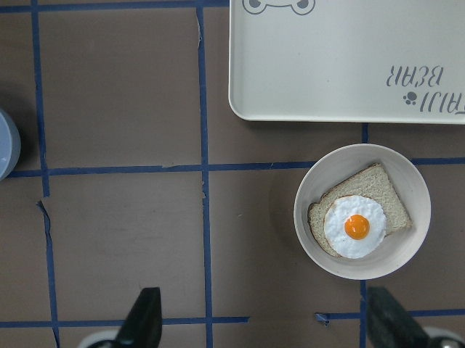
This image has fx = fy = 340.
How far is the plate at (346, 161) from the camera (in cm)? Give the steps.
Actual size: about 19.8 cm
Edge pixels: (293, 212), (430, 212)
Size in pixels = 430 - 293 = 137 px
Distance = focal length * actual size / size in pixels = 340 * 19.8 / 137 = 49.1 cm
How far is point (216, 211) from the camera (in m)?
0.508
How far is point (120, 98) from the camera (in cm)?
49.4
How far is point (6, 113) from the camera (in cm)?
49.4
